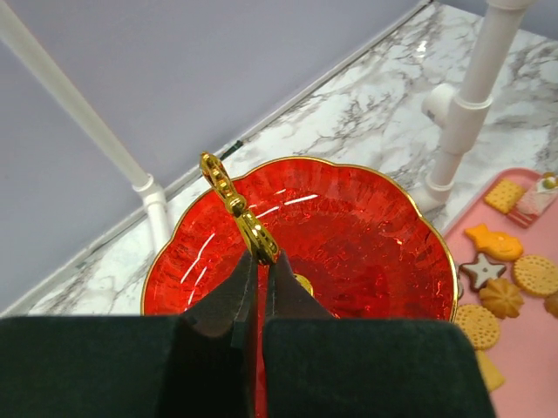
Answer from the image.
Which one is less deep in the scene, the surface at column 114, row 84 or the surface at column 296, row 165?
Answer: The surface at column 296, row 165.
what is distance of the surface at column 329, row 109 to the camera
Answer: Roughly 23.1 inches.
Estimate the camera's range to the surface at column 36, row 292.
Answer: Roughly 19.9 inches.
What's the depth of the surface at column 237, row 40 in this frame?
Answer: Roughly 19.4 inches.
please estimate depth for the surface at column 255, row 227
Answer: Roughly 4.9 inches.
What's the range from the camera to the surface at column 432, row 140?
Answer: Roughly 20.2 inches.
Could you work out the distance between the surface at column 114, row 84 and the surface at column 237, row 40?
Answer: Roughly 7.3 inches.
